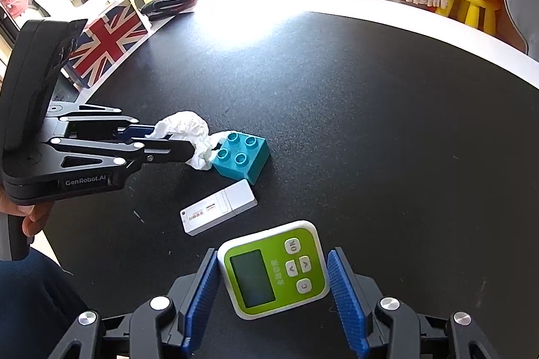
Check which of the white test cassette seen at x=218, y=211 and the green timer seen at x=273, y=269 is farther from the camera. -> The white test cassette.
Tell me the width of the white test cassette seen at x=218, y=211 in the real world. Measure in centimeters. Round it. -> 2 cm, roughly.
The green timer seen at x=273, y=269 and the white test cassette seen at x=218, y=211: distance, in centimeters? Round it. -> 8 cm or so.
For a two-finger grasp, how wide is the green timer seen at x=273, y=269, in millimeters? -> Probably around 47 mm.
